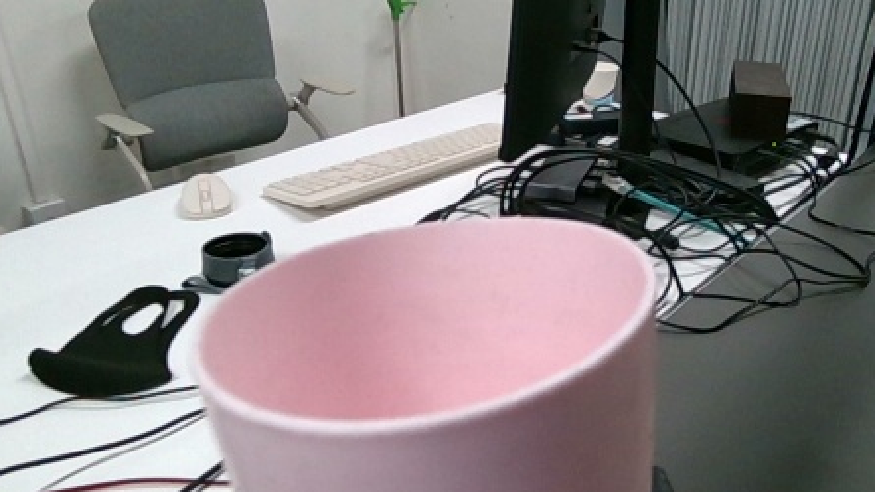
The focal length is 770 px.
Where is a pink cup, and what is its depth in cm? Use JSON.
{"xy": [431, 435], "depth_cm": 8.1}
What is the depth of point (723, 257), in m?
0.895
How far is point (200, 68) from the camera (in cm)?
197.1
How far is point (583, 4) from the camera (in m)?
0.911
